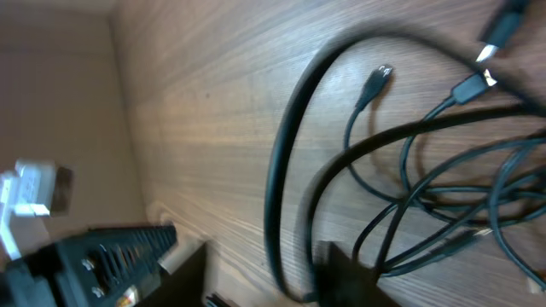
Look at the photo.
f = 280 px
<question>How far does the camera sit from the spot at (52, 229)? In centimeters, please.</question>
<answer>73.3 cm</answer>
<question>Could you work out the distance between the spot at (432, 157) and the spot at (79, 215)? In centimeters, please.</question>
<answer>88.1 cm</answer>
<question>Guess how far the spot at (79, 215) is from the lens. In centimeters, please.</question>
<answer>77.3 cm</answer>
